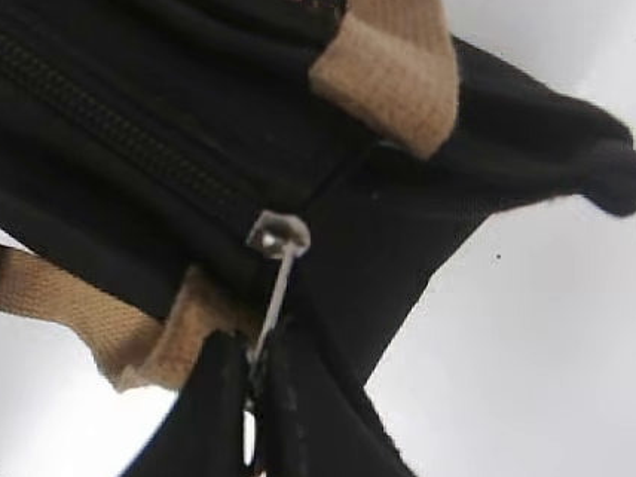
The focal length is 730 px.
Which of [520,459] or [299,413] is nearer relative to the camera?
[299,413]

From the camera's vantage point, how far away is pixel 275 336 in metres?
0.114

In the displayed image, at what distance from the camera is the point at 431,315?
303mm

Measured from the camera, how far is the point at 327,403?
9.4cm

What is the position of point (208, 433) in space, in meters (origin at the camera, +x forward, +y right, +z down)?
(0.086, -0.013, 0.023)

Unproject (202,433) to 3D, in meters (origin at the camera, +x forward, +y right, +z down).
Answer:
(0.086, -0.014, 0.023)

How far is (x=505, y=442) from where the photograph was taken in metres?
0.309

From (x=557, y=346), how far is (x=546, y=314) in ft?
0.047

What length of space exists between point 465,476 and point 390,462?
0.249 metres

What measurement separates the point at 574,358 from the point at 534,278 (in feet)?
0.119

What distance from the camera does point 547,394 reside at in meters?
0.303

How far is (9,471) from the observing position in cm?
33.7

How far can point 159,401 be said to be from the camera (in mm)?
323

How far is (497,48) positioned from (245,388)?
8.63 inches

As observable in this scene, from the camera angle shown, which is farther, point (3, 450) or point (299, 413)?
point (3, 450)

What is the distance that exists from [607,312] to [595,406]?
0.127 feet

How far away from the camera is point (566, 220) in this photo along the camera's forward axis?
0.291 meters

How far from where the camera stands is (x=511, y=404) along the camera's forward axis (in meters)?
0.306

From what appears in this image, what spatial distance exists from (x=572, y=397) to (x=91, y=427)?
20.8 centimetres

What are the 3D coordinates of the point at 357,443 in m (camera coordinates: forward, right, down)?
(0.085, 0.005, 0.024)
